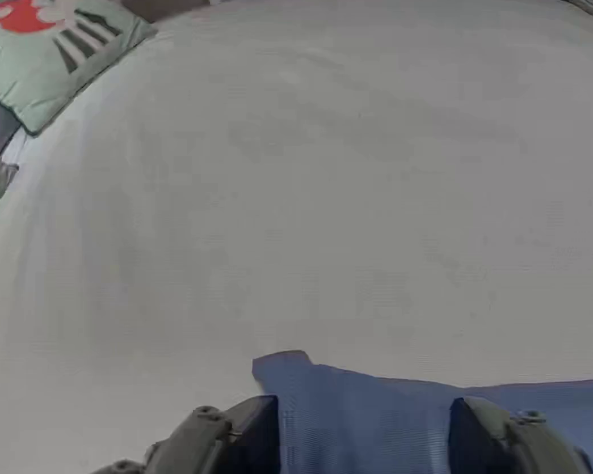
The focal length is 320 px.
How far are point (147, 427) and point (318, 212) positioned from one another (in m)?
0.13

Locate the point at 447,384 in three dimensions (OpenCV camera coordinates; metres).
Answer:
(0.051, 0.052, 0.096)

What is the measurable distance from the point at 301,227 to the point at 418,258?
0.06 metres

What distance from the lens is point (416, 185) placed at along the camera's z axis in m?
0.16

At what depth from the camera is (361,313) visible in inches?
4.86

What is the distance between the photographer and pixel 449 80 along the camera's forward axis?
0.23 metres

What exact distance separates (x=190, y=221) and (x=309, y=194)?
6.9 centimetres

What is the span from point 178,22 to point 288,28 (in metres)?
0.48

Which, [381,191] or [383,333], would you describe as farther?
[381,191]

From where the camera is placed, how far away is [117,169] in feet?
0.81

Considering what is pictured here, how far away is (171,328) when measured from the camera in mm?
141

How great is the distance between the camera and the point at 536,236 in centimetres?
12.4

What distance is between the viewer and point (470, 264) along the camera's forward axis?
124mm

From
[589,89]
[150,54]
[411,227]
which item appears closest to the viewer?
[411,227]

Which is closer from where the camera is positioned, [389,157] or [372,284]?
[372,284]

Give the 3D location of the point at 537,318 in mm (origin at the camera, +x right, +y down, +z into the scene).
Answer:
(96, 33, 101)

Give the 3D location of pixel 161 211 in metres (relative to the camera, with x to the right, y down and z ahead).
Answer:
(-0.085, -0.017, 0.195)

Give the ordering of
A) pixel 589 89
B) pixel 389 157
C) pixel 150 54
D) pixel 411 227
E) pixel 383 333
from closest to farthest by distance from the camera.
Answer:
pixel 383 333, pixel 411 227, pixel 389 157, pixel 589 89, pixel 150 54

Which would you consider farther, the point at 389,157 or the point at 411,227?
the point at 389,157

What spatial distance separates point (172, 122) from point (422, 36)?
0.29 m

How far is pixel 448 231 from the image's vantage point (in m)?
0.14

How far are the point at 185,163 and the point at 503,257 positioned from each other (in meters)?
0.21

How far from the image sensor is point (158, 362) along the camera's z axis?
0.13 m
